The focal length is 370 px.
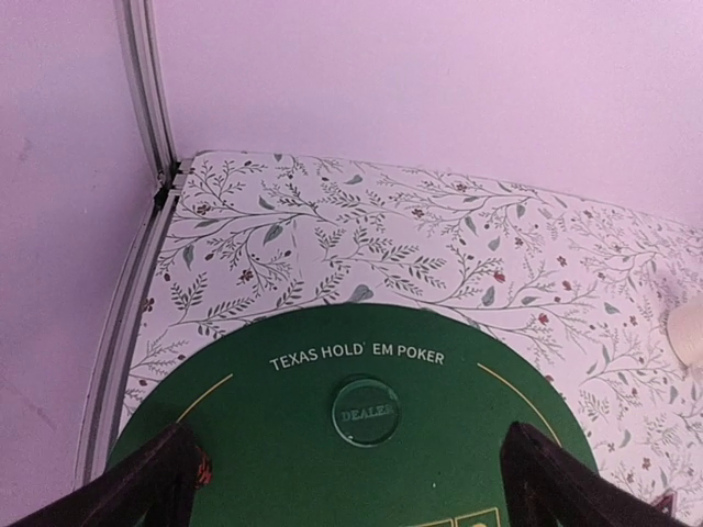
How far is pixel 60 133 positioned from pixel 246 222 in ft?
0.731

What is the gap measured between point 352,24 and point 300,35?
0.185 feet

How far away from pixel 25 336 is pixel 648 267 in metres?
0.801

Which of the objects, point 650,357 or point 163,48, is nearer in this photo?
point 163,48

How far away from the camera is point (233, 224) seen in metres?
0.406

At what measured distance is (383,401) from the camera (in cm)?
31.3

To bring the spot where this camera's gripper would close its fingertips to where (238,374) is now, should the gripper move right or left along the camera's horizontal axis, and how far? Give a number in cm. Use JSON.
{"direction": "left", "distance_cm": 9.7}

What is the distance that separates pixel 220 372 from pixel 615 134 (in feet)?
1.951

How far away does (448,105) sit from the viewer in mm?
424

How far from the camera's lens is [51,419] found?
9.45 inches

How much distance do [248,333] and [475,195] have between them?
34.9 centimetres

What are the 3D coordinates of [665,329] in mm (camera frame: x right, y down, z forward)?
(473, 106, 414)

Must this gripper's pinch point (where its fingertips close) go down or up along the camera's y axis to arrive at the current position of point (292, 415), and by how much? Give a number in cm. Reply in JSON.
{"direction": "down", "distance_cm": 8.1}

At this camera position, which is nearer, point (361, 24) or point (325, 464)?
point (325, 464)

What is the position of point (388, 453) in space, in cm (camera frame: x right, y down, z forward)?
(3.4, 16.7, 29.0)

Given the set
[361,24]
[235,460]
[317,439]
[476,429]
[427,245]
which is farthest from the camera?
[427,245]

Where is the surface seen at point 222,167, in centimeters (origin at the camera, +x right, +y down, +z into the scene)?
(-16.3, -11.8, 45.5)

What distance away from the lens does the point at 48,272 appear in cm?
25.1

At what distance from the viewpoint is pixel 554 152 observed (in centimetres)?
47.2

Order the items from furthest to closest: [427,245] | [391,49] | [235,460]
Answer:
[427,245]
[391,49]
[235,460]

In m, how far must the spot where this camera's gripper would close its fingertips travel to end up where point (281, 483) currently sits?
0.220

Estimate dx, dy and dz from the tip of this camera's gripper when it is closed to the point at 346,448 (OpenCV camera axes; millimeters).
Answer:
(-2, 108, 194)

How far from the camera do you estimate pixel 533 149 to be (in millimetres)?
472

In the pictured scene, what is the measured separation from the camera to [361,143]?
1.551ft

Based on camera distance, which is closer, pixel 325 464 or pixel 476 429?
pixel 325 464

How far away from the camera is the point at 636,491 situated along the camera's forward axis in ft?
0.916

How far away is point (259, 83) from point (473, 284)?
1.112 feet
